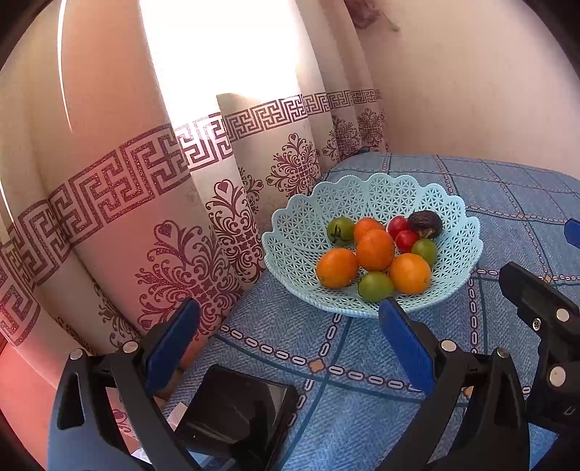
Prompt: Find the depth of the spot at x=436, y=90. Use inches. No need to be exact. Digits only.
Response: 28

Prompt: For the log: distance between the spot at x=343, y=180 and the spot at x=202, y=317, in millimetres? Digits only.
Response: 241

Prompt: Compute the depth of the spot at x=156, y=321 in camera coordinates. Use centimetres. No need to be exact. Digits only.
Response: 17

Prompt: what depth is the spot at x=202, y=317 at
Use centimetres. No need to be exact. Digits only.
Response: 20

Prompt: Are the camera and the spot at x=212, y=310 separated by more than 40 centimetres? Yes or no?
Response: no

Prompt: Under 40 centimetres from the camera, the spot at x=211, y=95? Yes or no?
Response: yes

